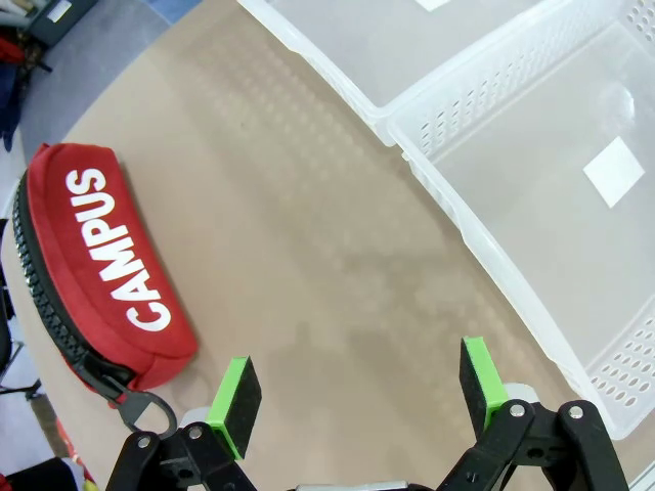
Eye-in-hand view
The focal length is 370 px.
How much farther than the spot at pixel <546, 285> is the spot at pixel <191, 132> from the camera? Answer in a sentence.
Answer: Seen from the camera, the spot at pixel <191, 132> lies further off than the spot at pixel <546, 285> by about 7.1 cm.
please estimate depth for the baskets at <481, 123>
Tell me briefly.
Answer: The scene depth at the baskets at <481, 123> is 23.5 cm.
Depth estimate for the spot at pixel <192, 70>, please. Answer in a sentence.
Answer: The spot at pixel <192, 70> is at a depth of 29.7 cm.
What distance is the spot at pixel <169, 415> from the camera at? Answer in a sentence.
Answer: The spot at pixel <169, 415> is at a depth of 20.1 cm.
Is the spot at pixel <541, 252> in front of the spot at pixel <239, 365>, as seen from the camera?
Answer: no
